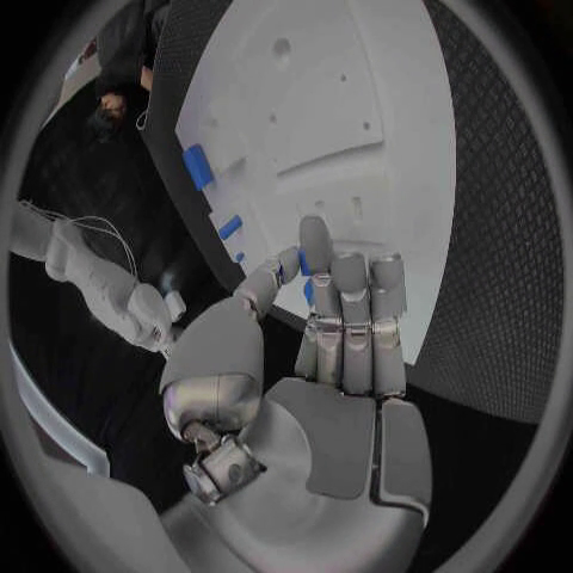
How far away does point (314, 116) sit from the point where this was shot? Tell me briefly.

Point (314, 116) sits about 10.1 centimetres away.

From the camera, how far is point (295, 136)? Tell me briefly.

Close to 12.0 centimetres.

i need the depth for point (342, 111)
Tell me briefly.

Close to 8.7 centimetres.

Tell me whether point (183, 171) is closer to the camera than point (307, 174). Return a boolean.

false

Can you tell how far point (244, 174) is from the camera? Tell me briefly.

It's 19.7 centimetres away.

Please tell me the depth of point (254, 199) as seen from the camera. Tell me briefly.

Looks like 21.4 centimetres.

